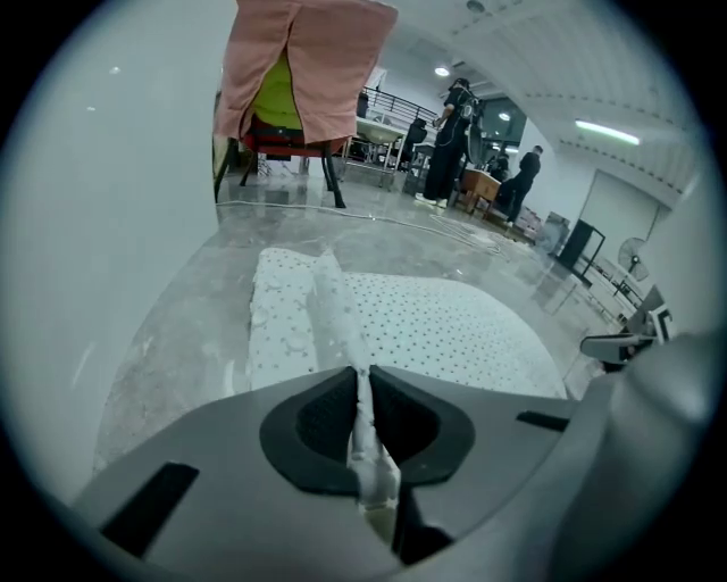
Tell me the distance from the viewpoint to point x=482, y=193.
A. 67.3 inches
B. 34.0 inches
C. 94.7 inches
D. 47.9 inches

C.

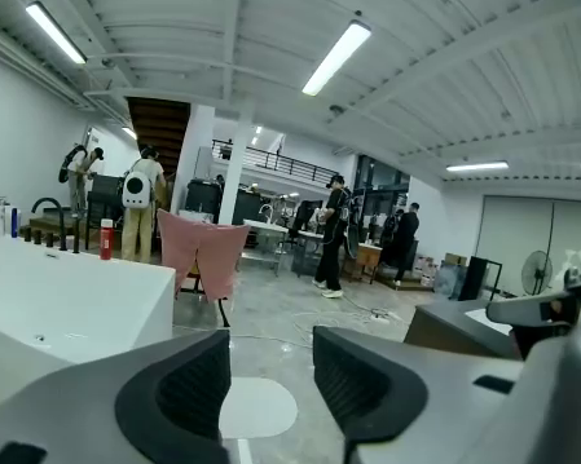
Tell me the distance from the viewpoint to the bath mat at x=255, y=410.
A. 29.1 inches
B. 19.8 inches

A.

